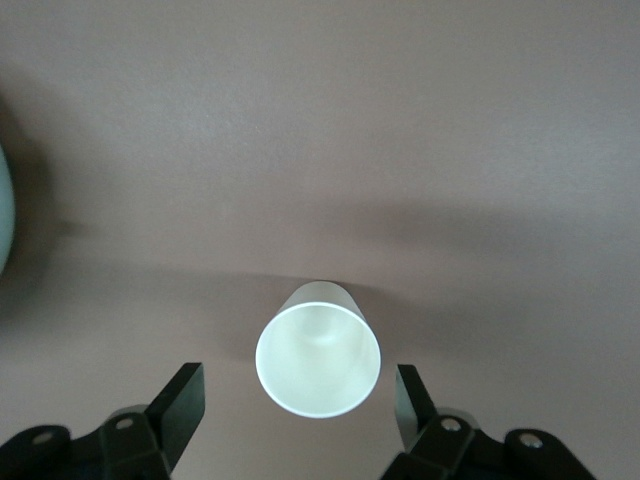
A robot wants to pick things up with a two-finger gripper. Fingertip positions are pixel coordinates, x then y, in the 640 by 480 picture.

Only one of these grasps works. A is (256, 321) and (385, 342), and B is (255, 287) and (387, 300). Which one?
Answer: A

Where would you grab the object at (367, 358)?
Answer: [[256, 332], [383, 340]]

